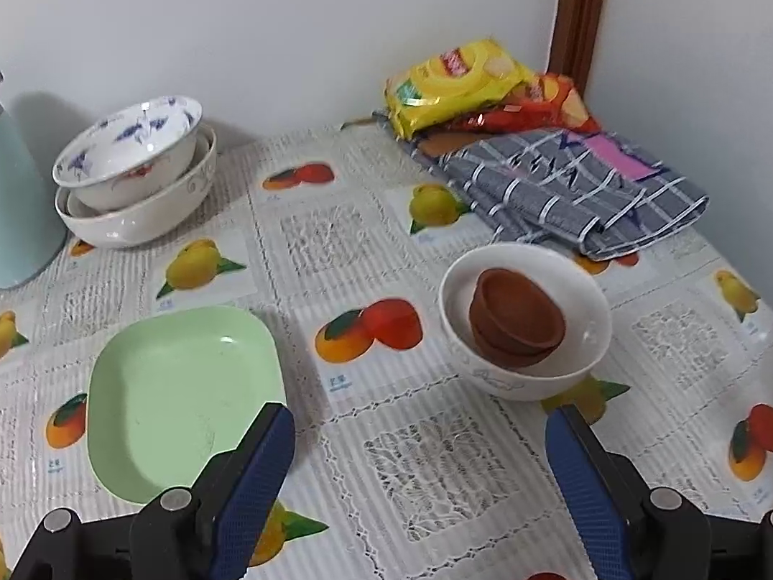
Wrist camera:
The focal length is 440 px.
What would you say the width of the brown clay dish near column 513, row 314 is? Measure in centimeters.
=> around 7.0 cm
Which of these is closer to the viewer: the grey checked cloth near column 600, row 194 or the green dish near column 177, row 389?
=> the green dish
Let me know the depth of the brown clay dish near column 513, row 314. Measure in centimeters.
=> around 30.4 cm
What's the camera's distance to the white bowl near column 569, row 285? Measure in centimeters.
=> around 32.2 cm
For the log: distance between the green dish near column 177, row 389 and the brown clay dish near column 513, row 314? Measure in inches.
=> around 9.7 in
